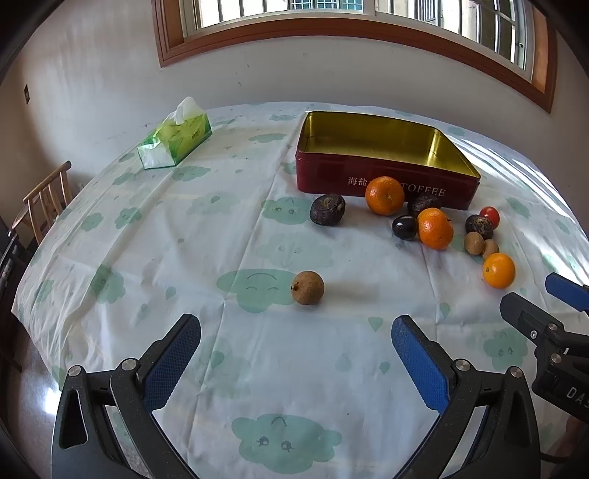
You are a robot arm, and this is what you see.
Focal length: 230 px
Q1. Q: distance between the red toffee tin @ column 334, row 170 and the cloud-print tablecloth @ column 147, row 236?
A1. I get 228 mm.

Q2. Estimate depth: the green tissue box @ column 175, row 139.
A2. Depth: 317 mm.

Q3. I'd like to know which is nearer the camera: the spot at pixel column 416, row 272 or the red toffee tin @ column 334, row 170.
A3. Looks like the spot at pixel column 416, row 272.

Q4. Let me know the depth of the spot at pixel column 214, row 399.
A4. I'd say 123 mm.

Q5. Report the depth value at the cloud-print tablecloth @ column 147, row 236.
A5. It's roughly 228 mm from the lens.

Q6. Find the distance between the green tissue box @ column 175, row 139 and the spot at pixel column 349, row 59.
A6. Looks like 568 mm.

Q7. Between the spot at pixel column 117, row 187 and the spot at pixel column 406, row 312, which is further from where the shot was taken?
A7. The spot at pixel column 117, row 187 is farther.

